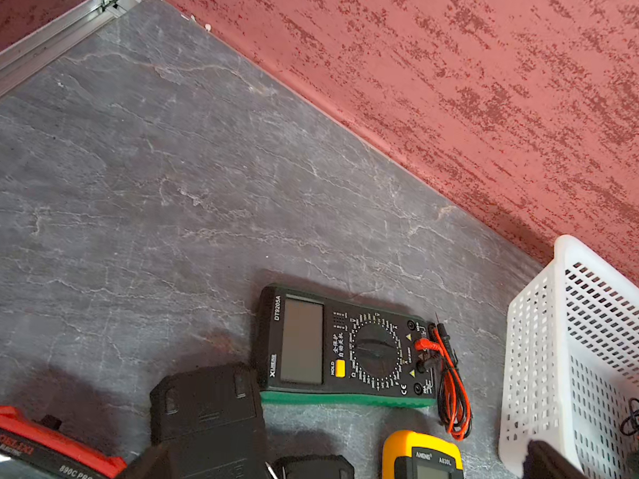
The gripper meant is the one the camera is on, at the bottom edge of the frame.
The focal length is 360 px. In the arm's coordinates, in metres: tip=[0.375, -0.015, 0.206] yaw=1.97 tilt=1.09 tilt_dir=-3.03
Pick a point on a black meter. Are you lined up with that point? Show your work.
Black meter: pixel (215, 439)
Where the gripper would land, going straight down: (223, 478)
Gap right in the image ≈ -0.006 m
Gap up in the image ≈ 0.019 m
Image right, in the arm's axes = (cos(yaw), sin(yaw)) = (cos(1.97), sin(1.97)) = (-0.389, 0.921)
Image up, in the arm's axes = (-sin(yaw), cos(yaw)) = (-0.921, -0.389)
Move = gap right × image right + gap up × image up = -0.006 × (-0.389, 0.921) + 0.019 × (-0.921, -0.389) = (-0.015, -0.013) m
Goal = tip + move = (0.375, -0.015) + (-0.015, -0.013) = (0.360, -0.028) m
Distance to move = √((-0.015)² + (-0.013)²) = 0.01985 m
Lined up (within 0.02 m)? 0.01985 < 0.02, so yes
